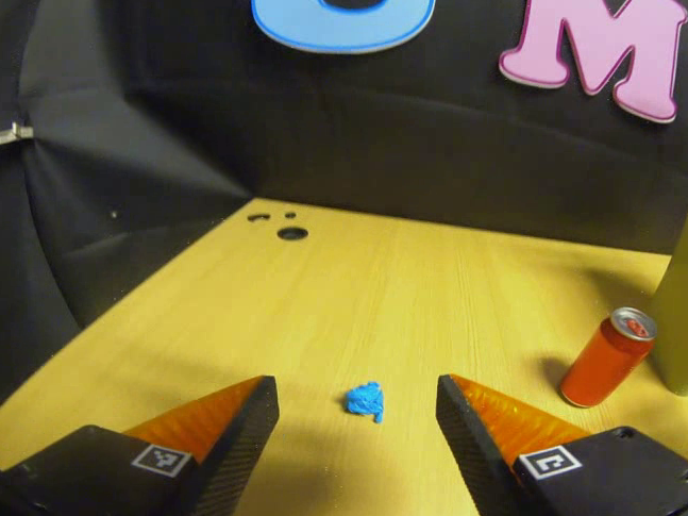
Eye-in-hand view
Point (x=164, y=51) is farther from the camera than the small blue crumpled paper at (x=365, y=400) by 19.6 cm.
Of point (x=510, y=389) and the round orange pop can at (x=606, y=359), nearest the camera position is the round orange pop can at (x=606, y=359).
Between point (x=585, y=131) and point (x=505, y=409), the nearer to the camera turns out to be point (x=505, y=409).
